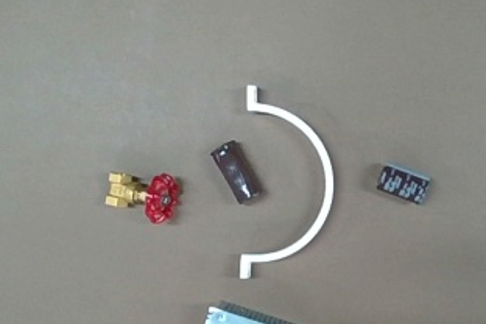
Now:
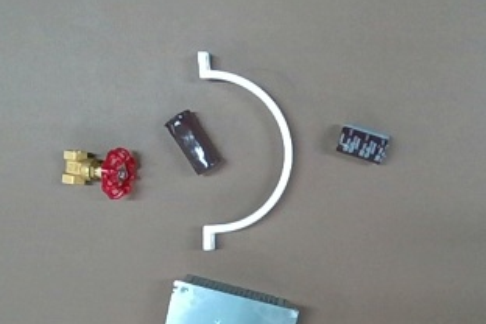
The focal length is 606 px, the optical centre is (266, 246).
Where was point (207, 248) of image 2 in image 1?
[244, 276]
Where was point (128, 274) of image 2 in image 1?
[163, 297]
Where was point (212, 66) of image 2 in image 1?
[259, 99]
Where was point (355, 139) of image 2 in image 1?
[397, 178]
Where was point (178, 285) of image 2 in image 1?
[212, 312]
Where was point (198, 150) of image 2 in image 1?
[241, 180]
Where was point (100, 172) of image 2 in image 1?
[144, 196]
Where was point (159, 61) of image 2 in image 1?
[208, 91]
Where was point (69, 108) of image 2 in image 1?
[117, 131]
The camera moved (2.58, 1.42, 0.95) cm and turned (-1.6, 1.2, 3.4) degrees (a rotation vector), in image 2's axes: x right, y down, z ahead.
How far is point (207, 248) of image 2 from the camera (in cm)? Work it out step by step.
In image 1: (244, 276)
Lens distortion: small
With the camera's turn undone = (244, 276) rotated by (1.6, -1.2, -3.4) degrees = (233, 261)
Disparity in x = 233 - 207 = 26 px
Pixels from centre = 233 - 266 = -33 px
Depth = (focal length * move right - pixels from centre * move ahead) / disparity = (606 * 2.58 - (-33) * 0.95) / 26 = (1563.48 - (-31.35)) / 26 = 1594.83 / 26 = 61.3 cm
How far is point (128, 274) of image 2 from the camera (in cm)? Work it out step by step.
In image 1: (163, 297)
Lens distortion: small
With the camera's turn undone = (163, 297) rotated by (1.6, -1.2, -3.4) degrees = (153, 287)
Disparity in x = 153 - 128 = 25 px
Pixels from centre = 153 - 266 = -113 px
Depth = (focal length * move right - pixels from centre * move ahead) / disparity = (606 * 2.58 - (-113) * 0.95) / 25 = (1563.48 - (-107.35)) / 25 = 1670.83 / 25 = 66.8 cm
